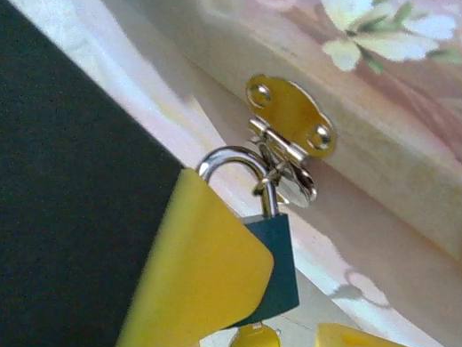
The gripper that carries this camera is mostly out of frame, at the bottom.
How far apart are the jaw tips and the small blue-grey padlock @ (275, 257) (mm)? 25mm.
